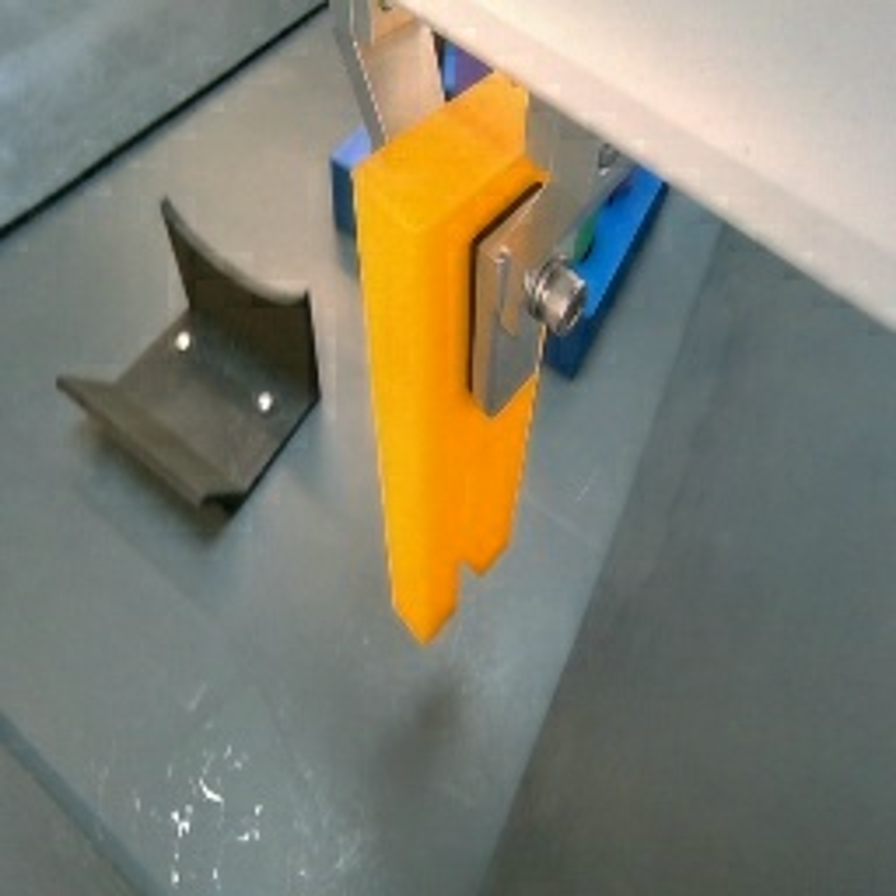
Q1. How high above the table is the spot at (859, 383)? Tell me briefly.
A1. Its height is 0.102 m.

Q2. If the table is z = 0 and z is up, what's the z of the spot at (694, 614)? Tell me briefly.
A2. It's 0.060 m up.

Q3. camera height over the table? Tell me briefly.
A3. The camera is at 0.305 m.

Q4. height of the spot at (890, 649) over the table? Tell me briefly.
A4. Its height is 0.120 m.

